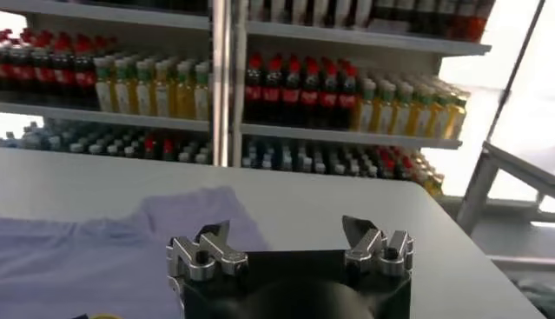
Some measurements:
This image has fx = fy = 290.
Point (181,103) lies at roughly 108.8 cm from the camera.
Seen from the camera, point (470,275) lies at a depth of 36.6 cm.
Of the pair point (432,254) and point (523,231), the one farther out is point (523,231).
Point (243,209) lies at roughly 46.1 cm from the camera.
In camera coordinates, point (56,249) has a depth of 34.9 cm.
Point (237,213) sits 45.0 cm from the camera.
